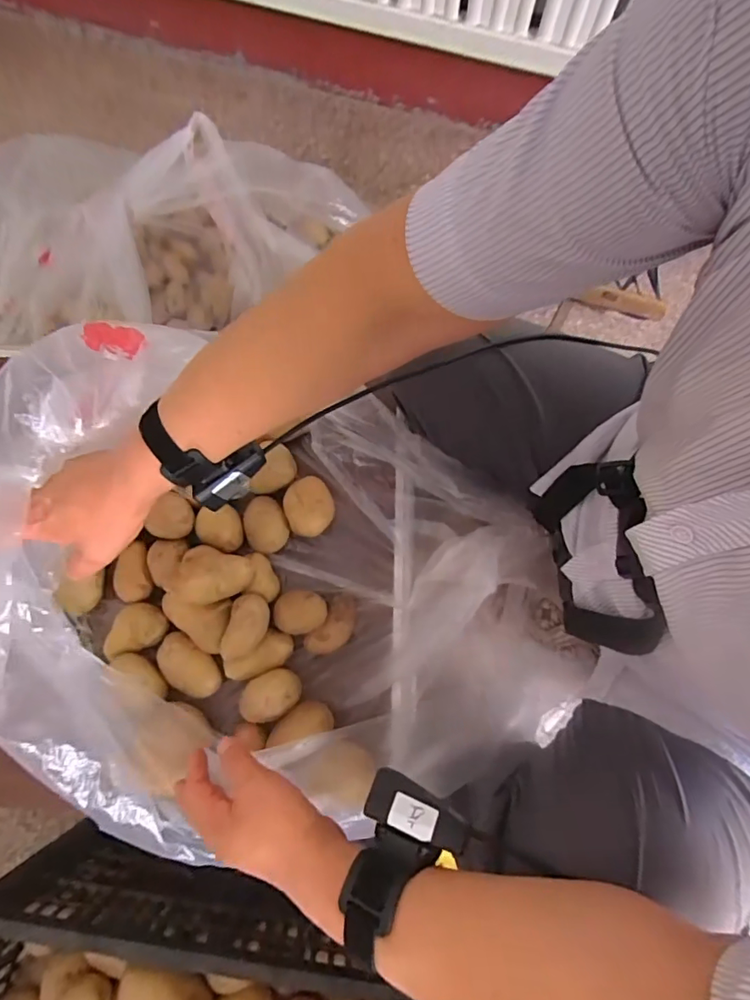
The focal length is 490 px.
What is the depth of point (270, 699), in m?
0.506
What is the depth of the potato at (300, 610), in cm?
53.9
